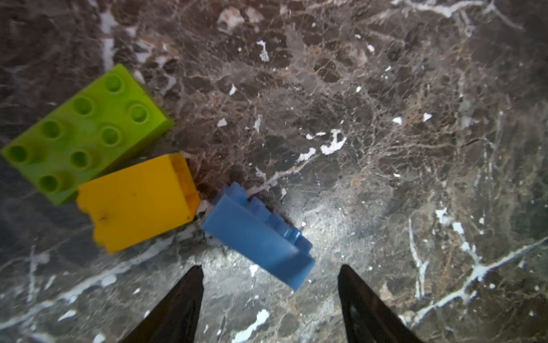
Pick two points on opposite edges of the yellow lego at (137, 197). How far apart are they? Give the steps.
True size ≈ 3.1 cm
Edge pixels: (126, 168), (152, 236)
Size in the image = √((152 − 126)² + (236 − 168)²) = 73 px
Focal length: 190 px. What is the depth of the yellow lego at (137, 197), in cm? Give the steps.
Depth = focal length × true size ÷ size in the image = 190 × 3.1 ÷ 73 = 8.1 cm
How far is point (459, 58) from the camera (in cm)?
15.8
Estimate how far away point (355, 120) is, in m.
0.142
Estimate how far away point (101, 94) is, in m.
0.091
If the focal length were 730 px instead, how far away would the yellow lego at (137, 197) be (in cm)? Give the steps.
Depth = focal length × true size ÷ size in the image = 730 × 3.1 ÷ 73 = 31.0 cm
